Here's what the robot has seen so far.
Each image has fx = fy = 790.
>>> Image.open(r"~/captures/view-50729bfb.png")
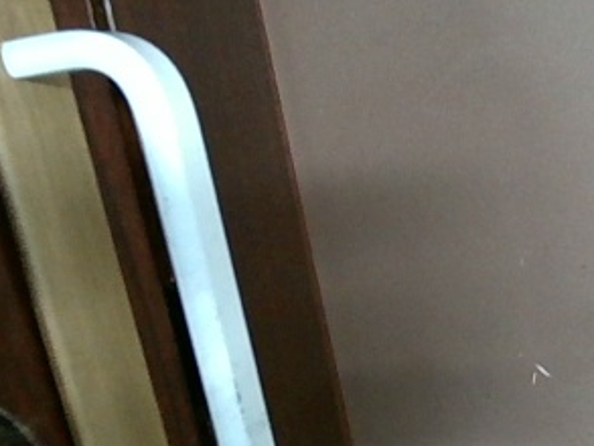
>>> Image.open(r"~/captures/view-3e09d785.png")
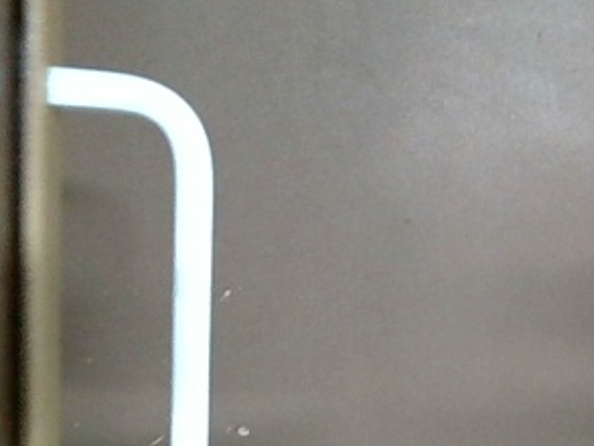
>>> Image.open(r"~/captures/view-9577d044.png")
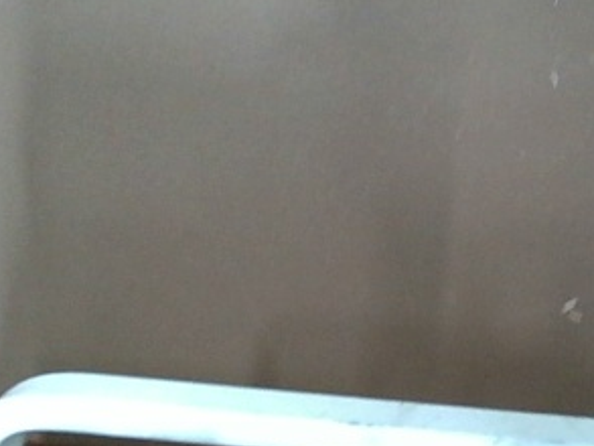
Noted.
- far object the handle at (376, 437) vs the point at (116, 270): The point at (116, 270)
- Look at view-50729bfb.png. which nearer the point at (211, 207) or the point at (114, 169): The point at (211, 207)
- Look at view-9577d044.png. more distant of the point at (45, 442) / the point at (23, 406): The point at (45, 442)
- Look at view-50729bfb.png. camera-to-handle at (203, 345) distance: 17 centimeters
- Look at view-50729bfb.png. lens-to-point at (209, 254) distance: 16 centimeters
